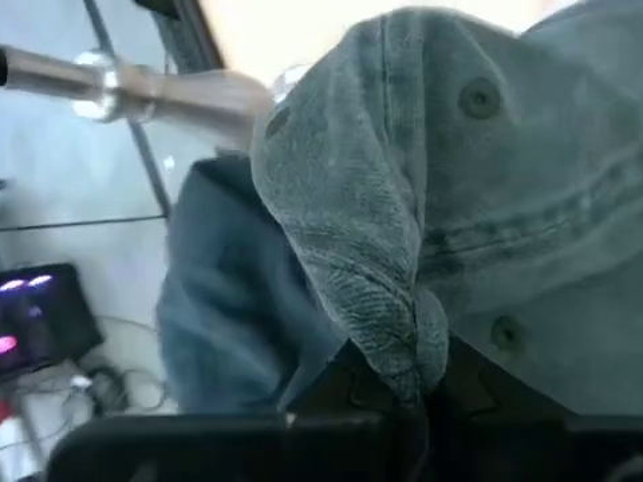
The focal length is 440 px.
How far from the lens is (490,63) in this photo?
11.4 centimetres

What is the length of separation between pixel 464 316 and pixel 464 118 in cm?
5.4

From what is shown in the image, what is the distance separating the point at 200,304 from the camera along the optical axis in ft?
0.676

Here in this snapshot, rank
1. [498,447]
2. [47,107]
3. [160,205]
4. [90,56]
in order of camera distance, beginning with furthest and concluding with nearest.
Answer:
[47,107]
[160,205]
[90,56]
[498,447]

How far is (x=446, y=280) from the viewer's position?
0.113 metres

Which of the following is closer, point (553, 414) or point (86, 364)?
point (553, 414)

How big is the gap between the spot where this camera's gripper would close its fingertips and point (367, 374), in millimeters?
41

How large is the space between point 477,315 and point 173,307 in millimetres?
154

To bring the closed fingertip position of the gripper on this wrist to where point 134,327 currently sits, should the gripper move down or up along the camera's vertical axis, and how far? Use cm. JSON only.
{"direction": "down", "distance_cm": 38.5}

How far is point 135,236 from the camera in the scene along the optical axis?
2003mm

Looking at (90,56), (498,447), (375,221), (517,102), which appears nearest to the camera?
(498,447)

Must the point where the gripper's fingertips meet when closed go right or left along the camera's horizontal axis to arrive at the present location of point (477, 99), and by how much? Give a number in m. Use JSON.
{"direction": "right", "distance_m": 0.024}

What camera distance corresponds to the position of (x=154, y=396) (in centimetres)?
206.1

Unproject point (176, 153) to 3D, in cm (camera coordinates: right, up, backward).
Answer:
(-58.6, 35.5, -180.8)

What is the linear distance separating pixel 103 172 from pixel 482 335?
2249 mm

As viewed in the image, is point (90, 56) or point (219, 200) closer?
point (219, 200)

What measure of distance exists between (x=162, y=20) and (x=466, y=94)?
0.574m

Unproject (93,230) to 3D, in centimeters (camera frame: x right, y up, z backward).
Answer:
(-110.0, 4.8, -217.3)

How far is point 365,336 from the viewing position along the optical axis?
0.077 m

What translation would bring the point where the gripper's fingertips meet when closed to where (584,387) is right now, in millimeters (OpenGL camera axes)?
(60, -23, -14)

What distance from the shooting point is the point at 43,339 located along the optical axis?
206.5cm

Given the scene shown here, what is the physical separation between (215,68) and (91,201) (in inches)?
74.21

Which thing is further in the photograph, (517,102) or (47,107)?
(47,107)

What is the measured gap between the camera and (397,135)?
10.0cm

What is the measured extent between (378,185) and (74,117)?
2.457 m

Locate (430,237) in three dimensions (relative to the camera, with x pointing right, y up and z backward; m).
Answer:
(0.029, 0.001, -0.114)

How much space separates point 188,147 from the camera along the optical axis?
69.44 inches
